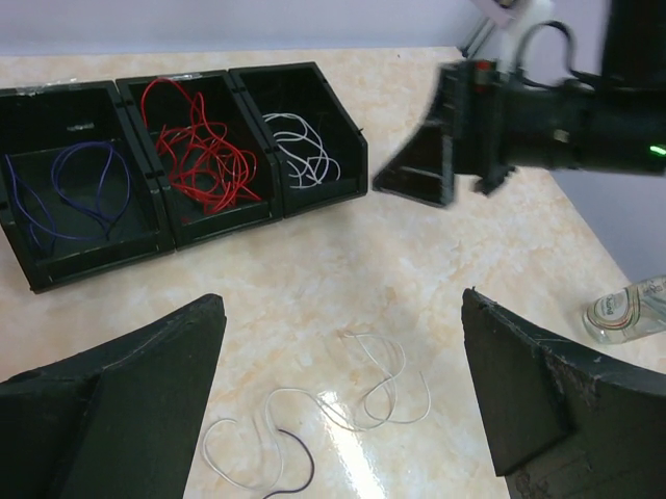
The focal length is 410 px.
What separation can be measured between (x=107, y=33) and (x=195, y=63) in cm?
10.9

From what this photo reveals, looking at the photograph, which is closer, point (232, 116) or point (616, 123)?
point (616, 123)

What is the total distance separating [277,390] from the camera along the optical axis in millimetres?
398

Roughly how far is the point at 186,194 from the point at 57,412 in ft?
1.360

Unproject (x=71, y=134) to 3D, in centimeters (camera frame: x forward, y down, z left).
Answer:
(42.6, -12.3, 28.3)

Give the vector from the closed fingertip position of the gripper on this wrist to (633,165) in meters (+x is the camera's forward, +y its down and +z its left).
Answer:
(0.106, -0.073, -0.187)

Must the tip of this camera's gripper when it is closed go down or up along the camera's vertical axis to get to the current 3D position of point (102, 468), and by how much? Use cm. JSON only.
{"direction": "down", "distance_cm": 2.2}

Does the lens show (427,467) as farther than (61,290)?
Yes

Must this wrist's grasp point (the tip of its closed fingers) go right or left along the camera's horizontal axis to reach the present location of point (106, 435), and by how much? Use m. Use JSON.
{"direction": "left", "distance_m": 0.045}

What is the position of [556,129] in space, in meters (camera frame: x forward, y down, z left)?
(0.270, -0.081, -0.146)

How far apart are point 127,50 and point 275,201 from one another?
323 mm

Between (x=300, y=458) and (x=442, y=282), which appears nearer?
(x=300, y=458)

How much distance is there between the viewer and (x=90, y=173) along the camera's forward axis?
0.433 metres

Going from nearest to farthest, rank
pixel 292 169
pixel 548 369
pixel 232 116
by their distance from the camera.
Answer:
pixel 548 369 < pixel 232 116 < pixel 292 169

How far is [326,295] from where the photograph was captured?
18.32 inches

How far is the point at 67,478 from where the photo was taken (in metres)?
0.068

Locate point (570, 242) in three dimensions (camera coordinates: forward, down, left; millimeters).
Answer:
(657, -12, -379)

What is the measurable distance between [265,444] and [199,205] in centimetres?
26.0

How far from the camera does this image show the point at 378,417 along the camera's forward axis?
42.0cm

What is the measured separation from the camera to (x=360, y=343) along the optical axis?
45.2 cm

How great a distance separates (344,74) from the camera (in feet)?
2.182

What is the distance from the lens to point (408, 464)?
407 millimetres

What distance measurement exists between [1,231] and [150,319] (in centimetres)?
16.2

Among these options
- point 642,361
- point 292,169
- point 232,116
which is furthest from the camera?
point 642,361

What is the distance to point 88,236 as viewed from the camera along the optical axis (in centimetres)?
40.3

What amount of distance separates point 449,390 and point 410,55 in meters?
0.603

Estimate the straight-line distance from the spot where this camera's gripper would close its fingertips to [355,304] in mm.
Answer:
326
